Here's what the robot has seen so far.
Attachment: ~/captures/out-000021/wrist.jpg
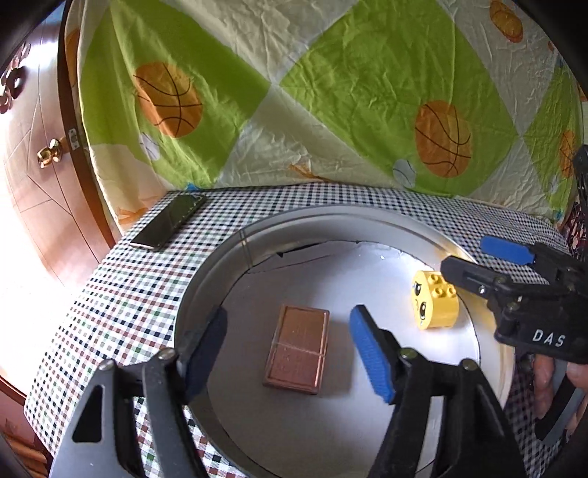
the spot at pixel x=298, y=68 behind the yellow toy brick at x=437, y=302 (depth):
11 centimetres
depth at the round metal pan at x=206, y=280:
18 centimetres
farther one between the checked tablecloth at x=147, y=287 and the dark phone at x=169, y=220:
the dark phone
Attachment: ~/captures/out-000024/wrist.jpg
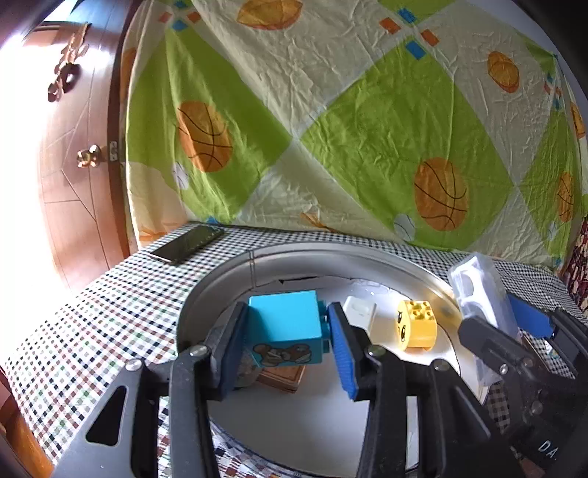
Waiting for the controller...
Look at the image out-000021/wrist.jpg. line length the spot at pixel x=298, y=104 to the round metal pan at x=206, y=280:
32 centimetres
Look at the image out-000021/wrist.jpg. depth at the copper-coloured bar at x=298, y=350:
16 centimetres
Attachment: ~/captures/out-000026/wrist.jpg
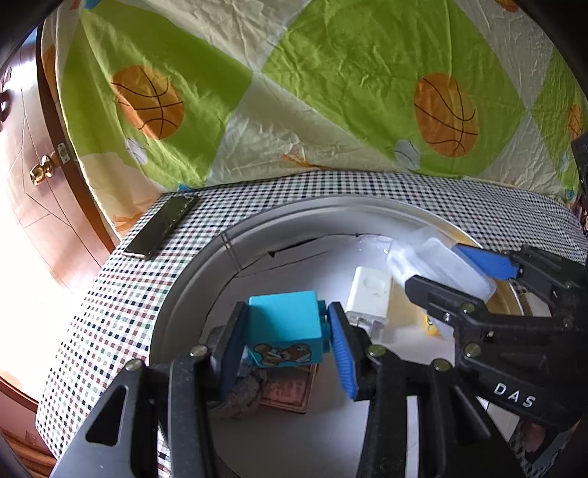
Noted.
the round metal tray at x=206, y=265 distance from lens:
18 centimetres
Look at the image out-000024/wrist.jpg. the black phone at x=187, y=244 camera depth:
39 centimetres
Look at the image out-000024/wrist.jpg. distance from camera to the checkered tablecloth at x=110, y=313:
22 centimetres
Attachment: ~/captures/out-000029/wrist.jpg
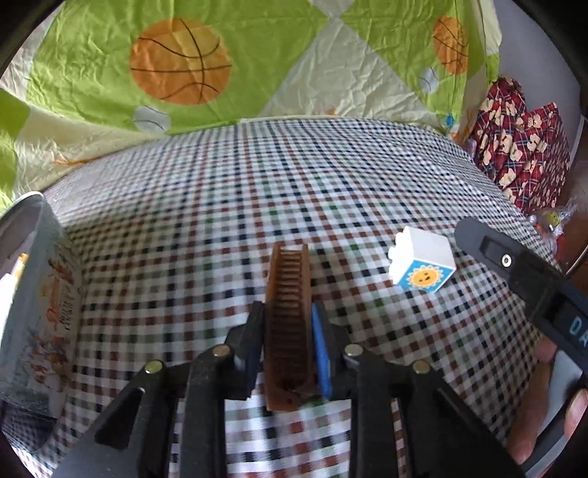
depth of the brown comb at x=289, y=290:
12 centimetres
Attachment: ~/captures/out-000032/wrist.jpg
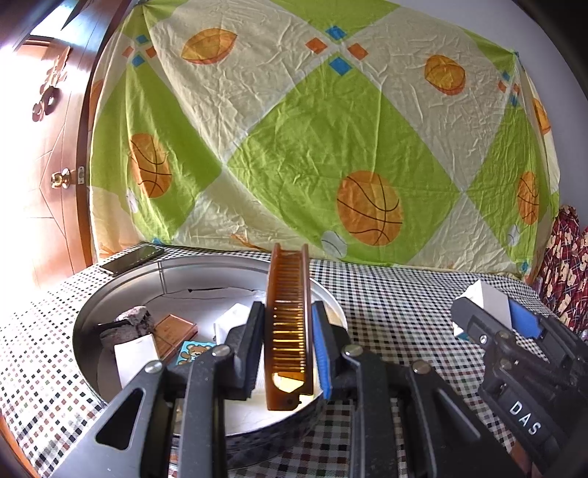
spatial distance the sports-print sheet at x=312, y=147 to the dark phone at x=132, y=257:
45 centimetres
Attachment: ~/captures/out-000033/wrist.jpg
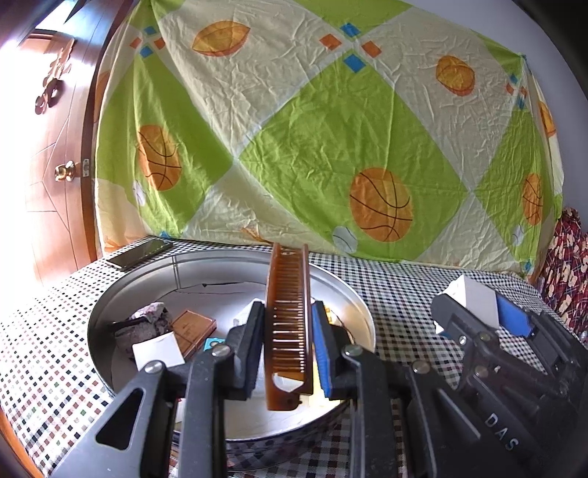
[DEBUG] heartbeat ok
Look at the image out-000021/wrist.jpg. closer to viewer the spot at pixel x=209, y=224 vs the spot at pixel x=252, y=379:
the spot at pixel x=252, y=379
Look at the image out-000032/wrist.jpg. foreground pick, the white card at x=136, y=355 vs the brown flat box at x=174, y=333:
the white card
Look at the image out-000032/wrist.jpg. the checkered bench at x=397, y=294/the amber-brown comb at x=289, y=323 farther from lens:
the checkered bench
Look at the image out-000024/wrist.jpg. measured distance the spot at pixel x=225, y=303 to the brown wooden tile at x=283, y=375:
11 centimetres
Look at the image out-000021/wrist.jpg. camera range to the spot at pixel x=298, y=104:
32 centimetres
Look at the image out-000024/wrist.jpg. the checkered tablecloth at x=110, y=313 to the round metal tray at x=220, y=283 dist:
17 centimetres
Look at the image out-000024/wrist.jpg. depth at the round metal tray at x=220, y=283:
23 centimetres
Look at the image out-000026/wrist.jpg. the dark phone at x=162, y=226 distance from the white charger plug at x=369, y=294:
32 centimetres
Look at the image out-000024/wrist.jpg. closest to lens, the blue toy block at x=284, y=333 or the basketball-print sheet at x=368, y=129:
the blue toy block
